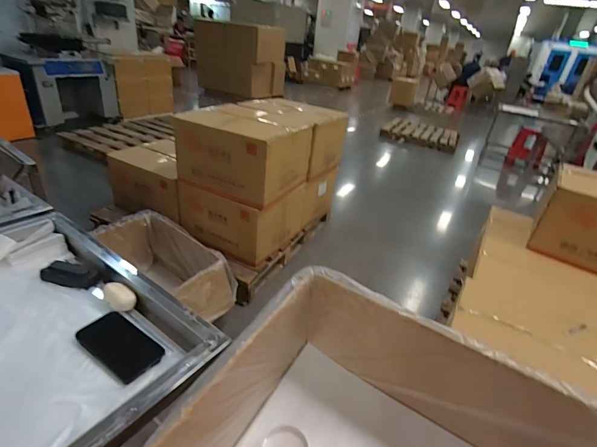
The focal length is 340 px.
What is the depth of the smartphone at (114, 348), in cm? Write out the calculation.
Opposite edges: (93, 321), (148, 369)
Physical size across the view ≈ 11.9 cm
Apparent size = √((148 - 93)² + (369 - 321)²) = 73 px
Depth = focal length · physical size / apparent size = 340 · 11.9 / 73 = 55.4 cm
